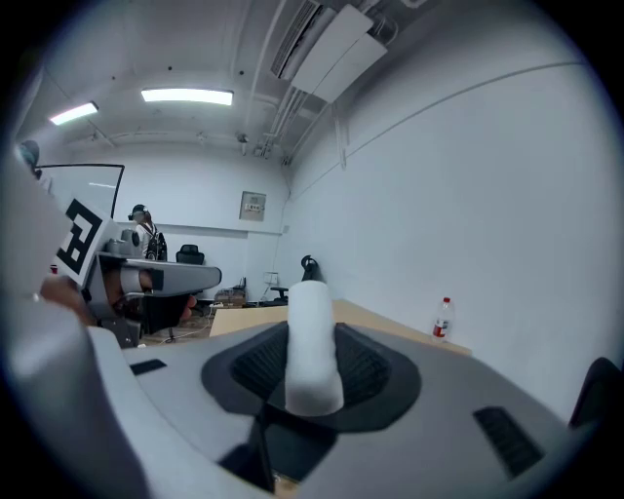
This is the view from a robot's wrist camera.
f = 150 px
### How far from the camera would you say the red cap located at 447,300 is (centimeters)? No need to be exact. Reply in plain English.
Somewhere near 54 cm.

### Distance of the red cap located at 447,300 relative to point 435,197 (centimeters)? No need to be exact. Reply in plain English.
roughly 55 cm

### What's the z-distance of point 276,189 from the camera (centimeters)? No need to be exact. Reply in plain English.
Maybe 292 cm.

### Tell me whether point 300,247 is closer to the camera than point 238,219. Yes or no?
Yes.

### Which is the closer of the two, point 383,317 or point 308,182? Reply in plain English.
The nearer one is point 383,317.

